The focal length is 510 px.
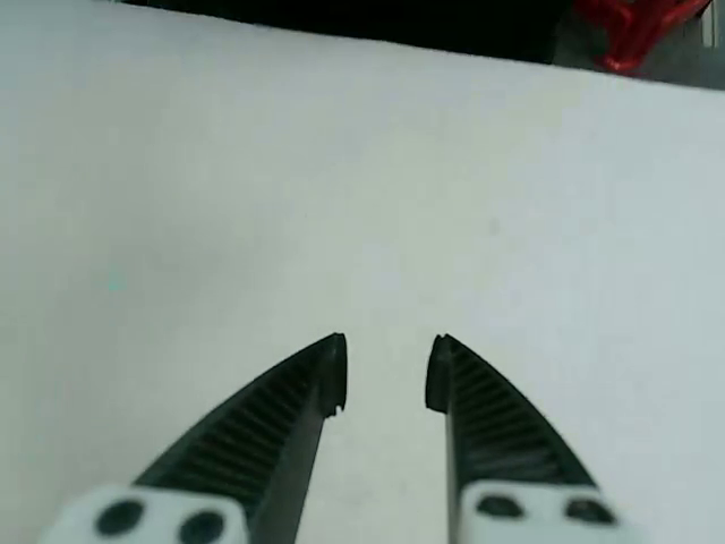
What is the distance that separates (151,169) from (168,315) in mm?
91

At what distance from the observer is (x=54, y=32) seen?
330 mm

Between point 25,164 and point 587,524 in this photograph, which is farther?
point 25,164

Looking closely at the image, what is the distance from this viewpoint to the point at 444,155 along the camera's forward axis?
1.045 feet

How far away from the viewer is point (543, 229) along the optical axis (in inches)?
12.18

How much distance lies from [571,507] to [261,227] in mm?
253

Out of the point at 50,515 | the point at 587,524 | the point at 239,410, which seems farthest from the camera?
the point at 50,515

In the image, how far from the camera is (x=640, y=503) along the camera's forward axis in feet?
0.892

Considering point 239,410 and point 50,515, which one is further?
point 50,515

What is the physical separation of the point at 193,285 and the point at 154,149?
90 mm

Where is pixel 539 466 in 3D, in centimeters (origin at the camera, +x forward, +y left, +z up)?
(8.9, -2.9, -3.4)

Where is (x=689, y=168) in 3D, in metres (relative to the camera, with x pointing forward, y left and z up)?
(0.319, -0.197, 0.065)

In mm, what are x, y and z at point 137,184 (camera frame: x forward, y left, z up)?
(308, 141, 53)

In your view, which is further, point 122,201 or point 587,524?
point 122,201

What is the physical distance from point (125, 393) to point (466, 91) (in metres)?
0.271

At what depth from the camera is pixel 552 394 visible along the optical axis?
0.285m

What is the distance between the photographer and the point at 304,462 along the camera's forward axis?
0.106 metres

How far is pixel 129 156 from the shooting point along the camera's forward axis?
311 millimetres

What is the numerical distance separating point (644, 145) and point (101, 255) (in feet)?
1.102

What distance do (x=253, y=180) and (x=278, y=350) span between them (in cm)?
10.4

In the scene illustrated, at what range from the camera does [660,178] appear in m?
0.317

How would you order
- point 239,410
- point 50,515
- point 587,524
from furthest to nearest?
point 50,515
point 239,410
point 587,524

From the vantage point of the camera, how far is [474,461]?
9.1cm
